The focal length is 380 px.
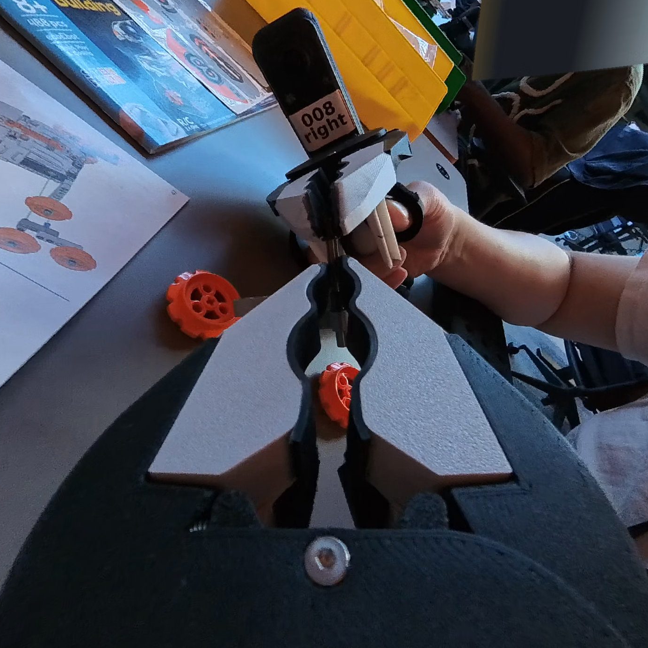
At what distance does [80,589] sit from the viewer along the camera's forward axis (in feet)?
0.181

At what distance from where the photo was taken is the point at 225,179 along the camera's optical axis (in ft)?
0.850

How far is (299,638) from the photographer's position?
0.153 feet

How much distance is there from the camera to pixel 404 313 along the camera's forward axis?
102 mm

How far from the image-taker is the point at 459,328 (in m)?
0.330

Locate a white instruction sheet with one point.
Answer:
(10, 189)

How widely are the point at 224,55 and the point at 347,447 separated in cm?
34.8

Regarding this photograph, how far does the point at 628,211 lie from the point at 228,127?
3.920ft

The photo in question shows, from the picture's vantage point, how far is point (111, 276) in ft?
0.584

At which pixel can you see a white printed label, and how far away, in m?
[324,121], 0.253 m

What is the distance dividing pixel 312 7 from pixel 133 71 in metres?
0.273

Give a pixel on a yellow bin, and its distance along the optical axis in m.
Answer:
[341, 9], 0.394 m

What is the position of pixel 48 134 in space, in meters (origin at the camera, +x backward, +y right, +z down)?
(-0.189, -0.138, -0.097)

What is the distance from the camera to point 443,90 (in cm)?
41.3

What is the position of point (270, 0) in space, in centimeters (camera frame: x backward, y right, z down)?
(-41.3, -6.0, -37.8)

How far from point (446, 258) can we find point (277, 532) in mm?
306

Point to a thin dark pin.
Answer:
[340, 327]

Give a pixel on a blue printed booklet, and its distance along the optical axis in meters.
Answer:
(98, 58), 0.228 meters

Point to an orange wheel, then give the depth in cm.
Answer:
(202, 303), 19.1 cm

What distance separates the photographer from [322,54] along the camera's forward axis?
0.735ft
